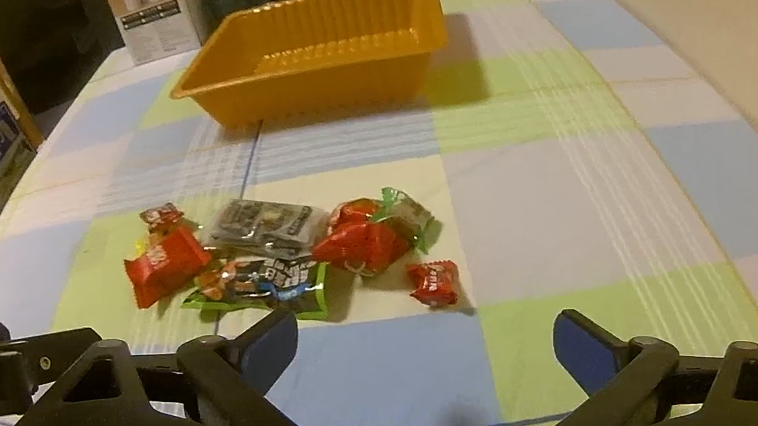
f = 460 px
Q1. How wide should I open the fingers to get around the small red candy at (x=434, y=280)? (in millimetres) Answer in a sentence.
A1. The small red candy at (x=434, y=280) is approximately 24 mm in width.

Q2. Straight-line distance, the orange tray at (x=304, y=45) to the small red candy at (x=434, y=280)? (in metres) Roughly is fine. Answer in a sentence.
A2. Measured in 3D, the distance from the orange tray at (x=304, y=45) to the small red candy at (x=434, y=280) is 0.41 m.

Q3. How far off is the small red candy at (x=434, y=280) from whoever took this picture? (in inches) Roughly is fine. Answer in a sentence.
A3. Measured from the camera, the small red candy at (x=434, y=280) is 10 in away.

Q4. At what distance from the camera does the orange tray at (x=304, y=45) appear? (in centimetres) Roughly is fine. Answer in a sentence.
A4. Seen from the camera, the orange tray at (x=304, y=45) lies at a depth of 54 cm.

